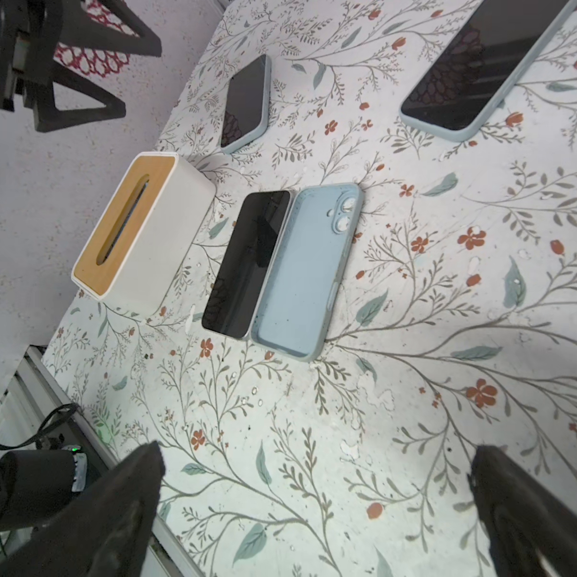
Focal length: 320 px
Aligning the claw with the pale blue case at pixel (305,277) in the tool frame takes 1.5 cm left and 3.7 cm down.
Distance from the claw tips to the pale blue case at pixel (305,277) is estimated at 20.2 cm.
